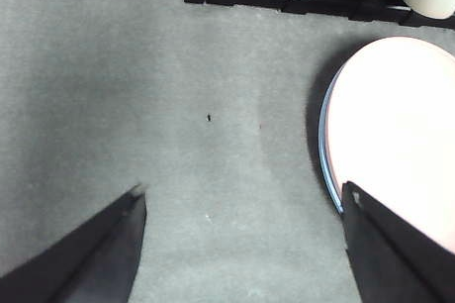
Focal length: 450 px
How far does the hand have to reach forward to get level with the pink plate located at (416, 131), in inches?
The pink plate located at (416, 131) is 10.3 inches ahead.
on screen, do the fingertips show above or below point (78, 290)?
In the image, the fingertips are above point (78, 290).
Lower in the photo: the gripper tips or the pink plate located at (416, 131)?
In the photo, the gripper tips appear lower than the pink plate located at (416, 131).
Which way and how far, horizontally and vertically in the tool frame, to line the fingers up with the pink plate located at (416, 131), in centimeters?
To line the gripper up with the pink plate located at (416, 131) in its own frame, it should move 15.3 centimeters to the right and 10.5 centimeters down.
